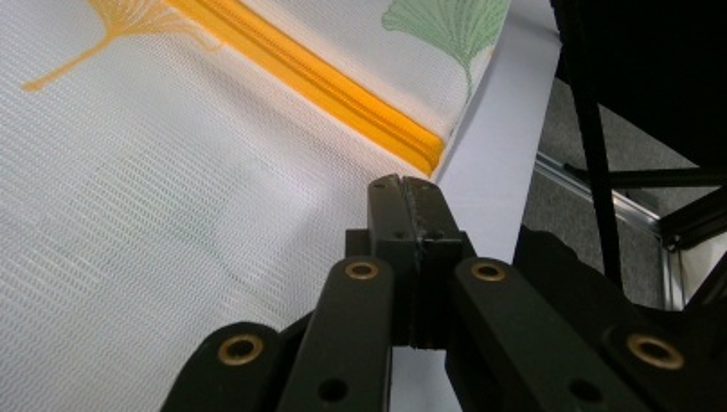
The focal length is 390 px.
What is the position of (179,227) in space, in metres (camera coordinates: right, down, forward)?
(-0.048, 0.006, 0.102)

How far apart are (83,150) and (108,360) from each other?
56mm

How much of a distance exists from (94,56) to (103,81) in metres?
0.01

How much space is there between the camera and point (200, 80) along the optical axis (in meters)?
0.12

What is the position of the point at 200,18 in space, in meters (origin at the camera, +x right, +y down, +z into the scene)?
(-0.057, -0.066, 0.136)

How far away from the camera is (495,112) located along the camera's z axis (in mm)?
158

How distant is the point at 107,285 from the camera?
0.300 feet

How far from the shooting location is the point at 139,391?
0.08m

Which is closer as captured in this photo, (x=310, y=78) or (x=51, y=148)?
(x=51, y=148)

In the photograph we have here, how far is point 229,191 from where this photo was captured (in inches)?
4.38

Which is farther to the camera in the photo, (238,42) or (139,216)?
(238,42)

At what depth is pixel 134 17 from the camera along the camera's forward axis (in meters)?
0.13

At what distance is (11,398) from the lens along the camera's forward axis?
7.7cm

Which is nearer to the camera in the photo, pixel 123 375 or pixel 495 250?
pixel 123 375

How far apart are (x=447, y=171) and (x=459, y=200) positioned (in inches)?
0.46

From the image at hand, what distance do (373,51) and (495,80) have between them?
0.186ft

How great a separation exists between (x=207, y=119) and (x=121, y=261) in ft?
0.16

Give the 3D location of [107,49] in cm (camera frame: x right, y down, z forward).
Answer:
(-8.0, -4.9, 12.0)

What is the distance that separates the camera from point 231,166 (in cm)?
11.5

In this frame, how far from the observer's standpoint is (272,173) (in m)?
0.12

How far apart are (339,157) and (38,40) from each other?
0.10 meters
